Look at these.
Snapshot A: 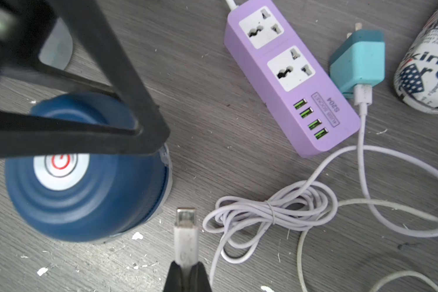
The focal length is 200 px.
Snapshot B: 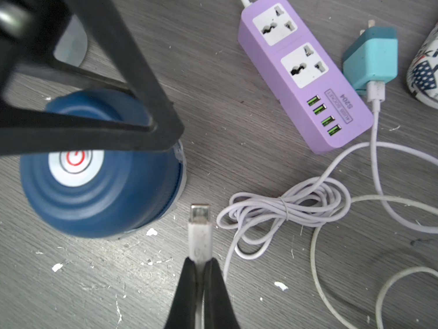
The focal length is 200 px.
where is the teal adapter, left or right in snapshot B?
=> right
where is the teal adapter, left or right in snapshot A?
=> right
